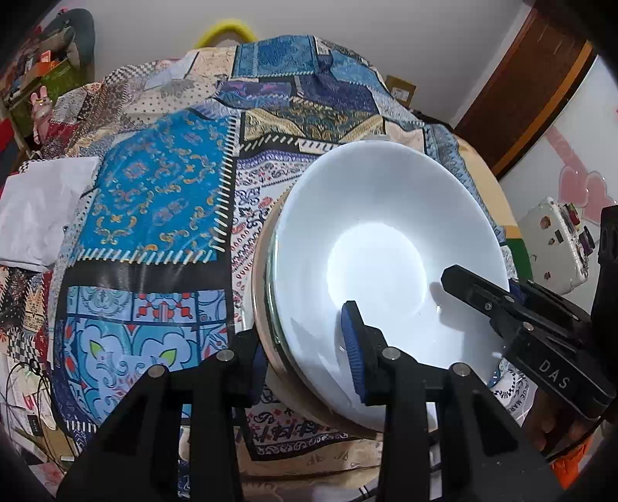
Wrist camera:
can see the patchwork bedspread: Yes
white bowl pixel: <386, 247>
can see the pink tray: No
